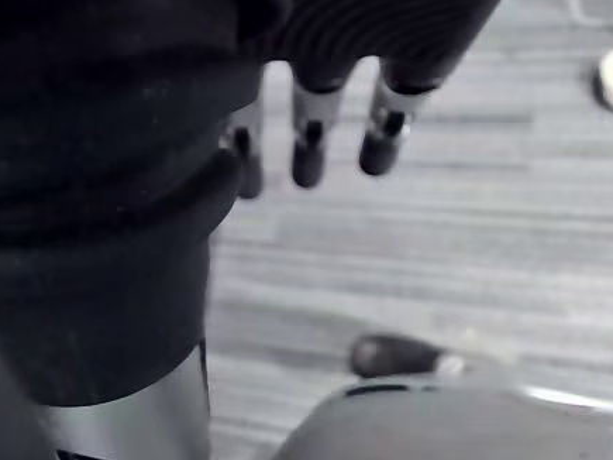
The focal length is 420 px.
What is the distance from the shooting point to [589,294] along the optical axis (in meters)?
0.533

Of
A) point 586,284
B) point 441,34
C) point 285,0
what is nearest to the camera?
point 285,0

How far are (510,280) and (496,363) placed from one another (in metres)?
0.101

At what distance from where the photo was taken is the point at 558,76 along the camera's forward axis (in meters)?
0.573

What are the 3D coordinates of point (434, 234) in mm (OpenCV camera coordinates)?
(166, 5, 569)

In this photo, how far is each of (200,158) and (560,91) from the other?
0.636 meters

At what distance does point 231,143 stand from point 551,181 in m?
0.535

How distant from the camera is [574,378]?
52.2cm

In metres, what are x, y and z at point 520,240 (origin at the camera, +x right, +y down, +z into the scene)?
(0.265, 0.012, 0.553)

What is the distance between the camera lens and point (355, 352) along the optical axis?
56.0cm

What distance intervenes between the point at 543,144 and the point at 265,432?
0.514 m

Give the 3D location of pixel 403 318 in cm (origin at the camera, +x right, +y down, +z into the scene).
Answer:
(12.3, 11.1, 56.0)

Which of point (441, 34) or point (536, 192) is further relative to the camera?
point (536, 192)

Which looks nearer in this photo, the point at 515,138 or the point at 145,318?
the point at 145,318

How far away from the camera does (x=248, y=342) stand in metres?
0.586

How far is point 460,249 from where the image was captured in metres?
0.562

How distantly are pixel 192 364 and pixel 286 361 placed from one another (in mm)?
518

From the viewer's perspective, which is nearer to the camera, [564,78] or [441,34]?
[441,34]

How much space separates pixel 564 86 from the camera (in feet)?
1.871

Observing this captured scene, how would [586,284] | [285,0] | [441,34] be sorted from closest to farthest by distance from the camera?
[285,0]
[441,34]
[586,284]

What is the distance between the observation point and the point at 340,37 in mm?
90

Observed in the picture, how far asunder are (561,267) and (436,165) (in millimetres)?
191

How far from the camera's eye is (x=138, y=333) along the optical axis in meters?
0.065
